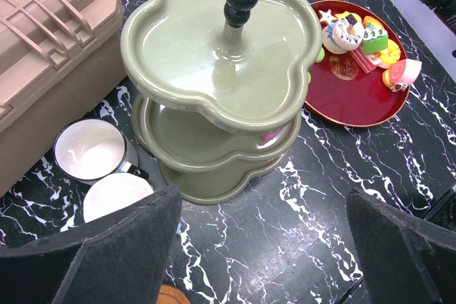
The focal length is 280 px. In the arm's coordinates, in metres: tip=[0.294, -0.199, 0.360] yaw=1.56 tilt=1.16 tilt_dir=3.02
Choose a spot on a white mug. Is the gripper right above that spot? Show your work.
White mug: pixel (121, 189)
Going straight down, the gripper lands at: (214, 219)
Offset right in the picture ≈ -0.126 m
Offset up in the picture ≈ 0.031 m
Picture right, in the arm's axes = (cos(yaw), sin(yaw)) = (cos(1.56), sin(1.56)) = (0.011, 1.000)
Picture up, in the arm's axes = (-sin(yaw), cos(yaw)) = (-1.000, 0.011)
Move = offset right × picture right + offset up × picture up = -0.126 × (0.011, 1.000) + 0.031 × (-1.000, 0.011) = (-0.032, -0.126) m
Target = tip + move = (0.294, -0.199) + (-0.032, -0.126) = (0.262, -0.325) m
Distance to move = √((-0.032)² + (-0.126)²) = 0.130 m
Lined up (within 0.02 m)? 0.130 ≥ 0.02, so no
